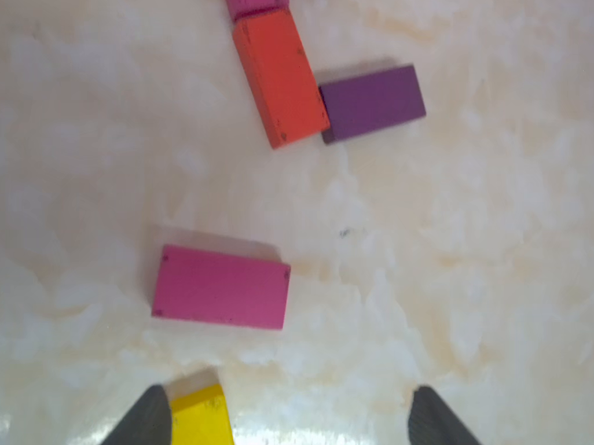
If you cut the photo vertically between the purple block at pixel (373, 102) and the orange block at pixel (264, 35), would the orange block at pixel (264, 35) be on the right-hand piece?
No.
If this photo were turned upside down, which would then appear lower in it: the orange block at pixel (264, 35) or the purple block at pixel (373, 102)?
The orange block.
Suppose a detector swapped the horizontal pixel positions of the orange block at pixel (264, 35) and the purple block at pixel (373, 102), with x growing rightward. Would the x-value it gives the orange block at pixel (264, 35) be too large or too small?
Too large.
